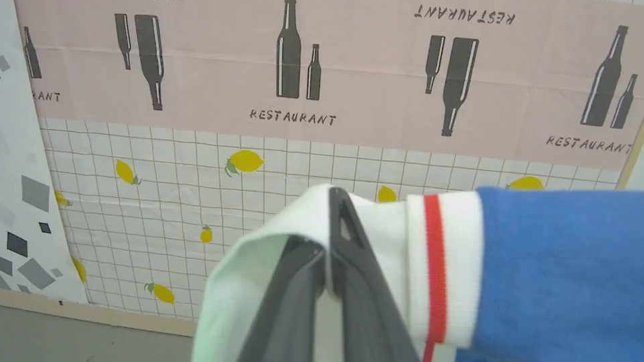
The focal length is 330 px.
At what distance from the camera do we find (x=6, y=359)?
2.694 ft

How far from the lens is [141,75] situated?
2.101 feet

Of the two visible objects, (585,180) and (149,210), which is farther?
(149,210)

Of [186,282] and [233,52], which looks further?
[186,282]

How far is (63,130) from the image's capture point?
699mm

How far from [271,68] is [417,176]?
0.37 m

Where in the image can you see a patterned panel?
[317, 65]

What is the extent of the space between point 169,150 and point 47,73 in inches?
11.50

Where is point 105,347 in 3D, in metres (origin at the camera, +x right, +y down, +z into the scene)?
(-0.603, 0.465, 0.887)

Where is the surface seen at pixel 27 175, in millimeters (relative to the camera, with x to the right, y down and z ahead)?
(-705, -12, 750)

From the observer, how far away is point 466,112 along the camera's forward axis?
2.098 feet

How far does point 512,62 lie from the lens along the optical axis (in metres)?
0.60

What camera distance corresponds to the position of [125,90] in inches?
25.77

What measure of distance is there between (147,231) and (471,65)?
31.60 inches

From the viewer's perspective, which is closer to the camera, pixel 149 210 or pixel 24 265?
pixel 149 210

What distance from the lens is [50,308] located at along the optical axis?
936mm

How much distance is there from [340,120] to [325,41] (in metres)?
0.15

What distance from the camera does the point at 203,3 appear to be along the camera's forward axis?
58.3 centimetres
